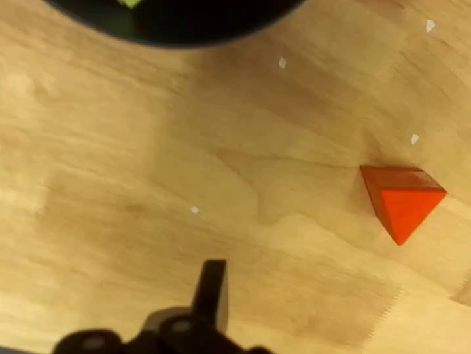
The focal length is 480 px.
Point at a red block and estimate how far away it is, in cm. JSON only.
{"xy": [405, 192], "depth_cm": 29.6}
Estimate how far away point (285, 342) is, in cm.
38.9
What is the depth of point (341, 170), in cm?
32.5
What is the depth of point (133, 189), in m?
0.30
